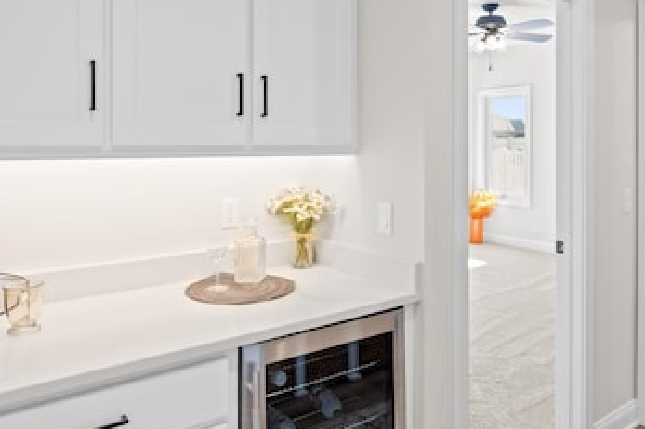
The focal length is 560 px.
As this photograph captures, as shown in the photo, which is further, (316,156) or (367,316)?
(316,156)

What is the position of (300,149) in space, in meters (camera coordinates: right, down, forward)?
(-0.08, -0.25, 2.10)

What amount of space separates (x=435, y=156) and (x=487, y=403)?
1851 millimetres

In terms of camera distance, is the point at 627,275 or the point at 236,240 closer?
the point at 236,240

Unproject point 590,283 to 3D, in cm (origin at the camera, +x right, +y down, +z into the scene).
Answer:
(126, 32, 265)

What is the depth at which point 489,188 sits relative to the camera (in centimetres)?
825

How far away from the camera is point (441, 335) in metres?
2.11

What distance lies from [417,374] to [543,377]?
6.27 feet

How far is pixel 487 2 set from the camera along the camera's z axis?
5.17 meters

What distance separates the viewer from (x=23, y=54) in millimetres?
1553

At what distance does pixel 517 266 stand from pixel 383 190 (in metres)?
5.00

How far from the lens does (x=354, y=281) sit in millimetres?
2206

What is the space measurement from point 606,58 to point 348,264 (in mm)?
1656

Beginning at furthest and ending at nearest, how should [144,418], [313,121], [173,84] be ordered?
[313,121]
[173,84]
[144,418]

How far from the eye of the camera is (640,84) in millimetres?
2870

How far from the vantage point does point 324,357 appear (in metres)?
1.83

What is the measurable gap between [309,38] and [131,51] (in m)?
0.68

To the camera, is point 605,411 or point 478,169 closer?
point 605,411

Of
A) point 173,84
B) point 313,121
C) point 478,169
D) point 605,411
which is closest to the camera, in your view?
point 173,84

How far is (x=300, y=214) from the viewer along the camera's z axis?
2326mm

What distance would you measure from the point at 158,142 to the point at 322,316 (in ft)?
2.47

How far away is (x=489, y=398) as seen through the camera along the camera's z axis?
10.9 feet

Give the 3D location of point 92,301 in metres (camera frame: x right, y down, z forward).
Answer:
(-0.78, 0.29, 1.96)
